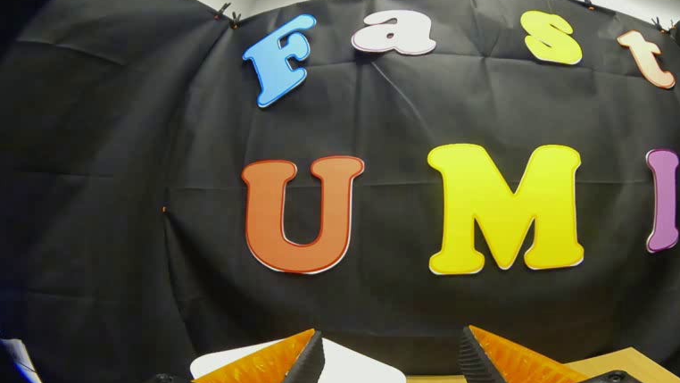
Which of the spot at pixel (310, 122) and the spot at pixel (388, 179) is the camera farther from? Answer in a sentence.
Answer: From the camera's viewpoint, the farther of the spot at pixel (310, 122) and the spot at pixel (388, 179) is the spot at pixel (310, 122).
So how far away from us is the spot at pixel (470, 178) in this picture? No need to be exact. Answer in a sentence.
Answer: Looking through the camera, the spot at pixel (470, 178) is about 21 in away.
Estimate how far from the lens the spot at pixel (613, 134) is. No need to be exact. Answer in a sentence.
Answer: The range from the camera to the spot at pixel (613, 134) is 17 in.
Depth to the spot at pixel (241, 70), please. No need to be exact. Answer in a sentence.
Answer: The spot at pixel (241, 70) lies at roughly 32 in from the camera.
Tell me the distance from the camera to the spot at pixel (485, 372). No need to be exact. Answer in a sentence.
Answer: The scene depth at the spot at pixel (485, 372) is 3 in.
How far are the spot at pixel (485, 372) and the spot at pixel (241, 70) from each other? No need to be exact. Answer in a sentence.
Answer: The Euclidean distance from the spot at pixel (485, 372) to the spot at pixel (241, 70) measures 38 in.
